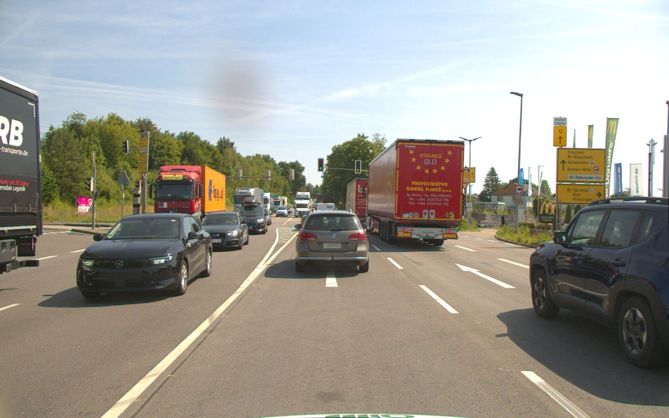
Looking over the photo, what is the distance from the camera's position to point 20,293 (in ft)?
37.0

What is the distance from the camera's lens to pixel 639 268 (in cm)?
569

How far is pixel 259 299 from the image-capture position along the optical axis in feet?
31.5

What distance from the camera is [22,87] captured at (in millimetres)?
11127

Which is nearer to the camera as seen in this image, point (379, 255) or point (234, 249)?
point (379, 255)

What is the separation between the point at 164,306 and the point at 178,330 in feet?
6.77

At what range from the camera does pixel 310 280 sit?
12.1 metres

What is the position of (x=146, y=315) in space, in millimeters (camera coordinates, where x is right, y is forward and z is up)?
(-2869, 8337, -1550)

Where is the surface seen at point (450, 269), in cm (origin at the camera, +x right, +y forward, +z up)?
(283, 1437, -155)

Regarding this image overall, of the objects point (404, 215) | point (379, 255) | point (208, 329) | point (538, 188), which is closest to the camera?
point (208, 329)

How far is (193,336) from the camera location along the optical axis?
6801 mm

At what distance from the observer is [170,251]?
10.3 m

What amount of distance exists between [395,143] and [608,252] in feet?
51.3

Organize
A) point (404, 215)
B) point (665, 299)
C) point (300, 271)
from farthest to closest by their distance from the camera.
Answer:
point (404, 215), point (300, 271), point (665, 299)

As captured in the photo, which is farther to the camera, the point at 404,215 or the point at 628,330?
the point at 404,215

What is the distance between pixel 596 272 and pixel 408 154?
14.6m

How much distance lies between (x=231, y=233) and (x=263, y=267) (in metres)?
7.06

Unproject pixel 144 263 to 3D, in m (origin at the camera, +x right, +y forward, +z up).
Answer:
(-3.46, 9.97, -0.97)

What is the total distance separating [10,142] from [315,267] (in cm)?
667

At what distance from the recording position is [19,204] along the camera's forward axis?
10.8 meters

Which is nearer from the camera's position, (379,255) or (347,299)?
(347,299)

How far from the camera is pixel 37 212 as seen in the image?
457 inches

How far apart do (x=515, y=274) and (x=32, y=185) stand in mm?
10809
